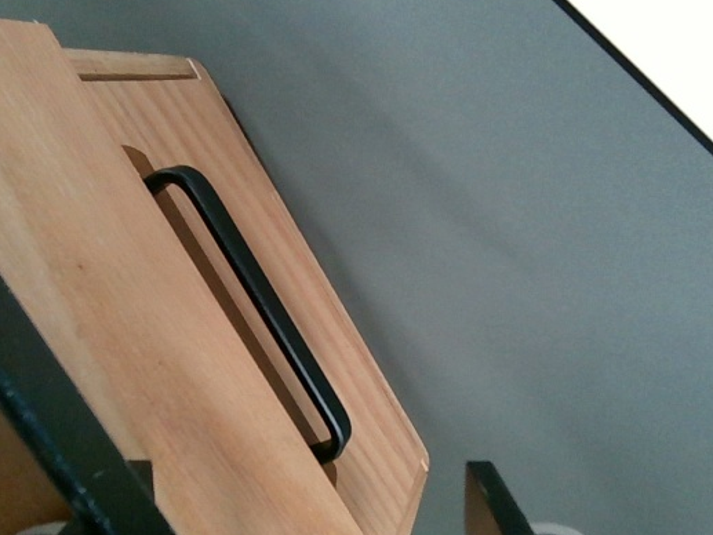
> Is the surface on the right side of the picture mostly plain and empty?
Yes, it is mostly plain and empty.
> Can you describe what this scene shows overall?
A light wooden piece of furniture with a long dark handle appears at an angle on the left, against a plain grey surface. Dark parts of the gripper show along the bottom and left edges. A bright white area with a black border fills the top right corner.
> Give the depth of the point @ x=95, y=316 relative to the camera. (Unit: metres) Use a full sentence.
From the viewpoint of this photo, the point @ x=95, y=316 is 0.151m away.
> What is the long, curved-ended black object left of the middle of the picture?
A pull handle
